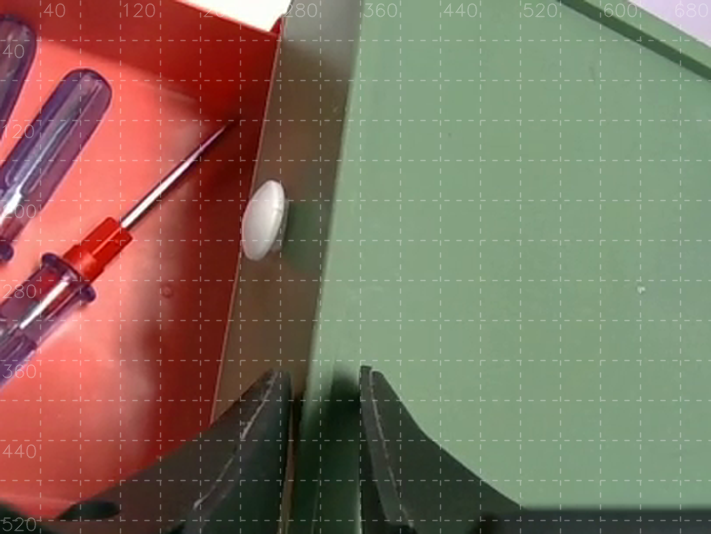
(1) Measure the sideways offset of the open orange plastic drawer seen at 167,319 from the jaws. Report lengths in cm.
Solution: 6.8 cm left, approximately.
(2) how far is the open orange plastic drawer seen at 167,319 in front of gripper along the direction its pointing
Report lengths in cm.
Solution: 8.9 cm.
